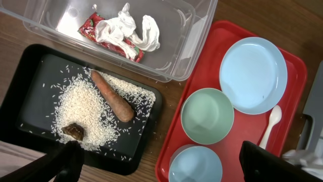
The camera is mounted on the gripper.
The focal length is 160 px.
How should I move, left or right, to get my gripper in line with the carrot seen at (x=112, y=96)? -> left
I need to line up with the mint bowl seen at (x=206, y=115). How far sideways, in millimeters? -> right: 107 mm
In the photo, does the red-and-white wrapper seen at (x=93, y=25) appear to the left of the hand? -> yep
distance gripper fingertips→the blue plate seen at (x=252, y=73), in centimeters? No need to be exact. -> 39 cm
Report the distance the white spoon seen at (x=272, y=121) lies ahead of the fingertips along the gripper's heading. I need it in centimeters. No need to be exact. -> 27 cm
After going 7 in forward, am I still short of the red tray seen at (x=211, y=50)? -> yep
